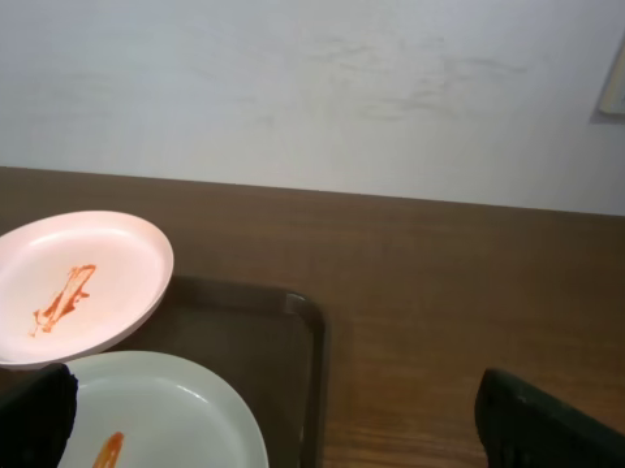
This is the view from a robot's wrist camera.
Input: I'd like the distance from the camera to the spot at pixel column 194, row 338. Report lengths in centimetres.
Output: 34.1cm
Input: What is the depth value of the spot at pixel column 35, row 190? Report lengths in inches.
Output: 22.2in
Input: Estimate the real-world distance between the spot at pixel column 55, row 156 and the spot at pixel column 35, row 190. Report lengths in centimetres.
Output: 8.4cm
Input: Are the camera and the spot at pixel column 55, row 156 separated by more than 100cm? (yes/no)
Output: no
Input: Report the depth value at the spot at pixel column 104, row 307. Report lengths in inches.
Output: 13.7in
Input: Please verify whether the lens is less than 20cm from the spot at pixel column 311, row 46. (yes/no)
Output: no
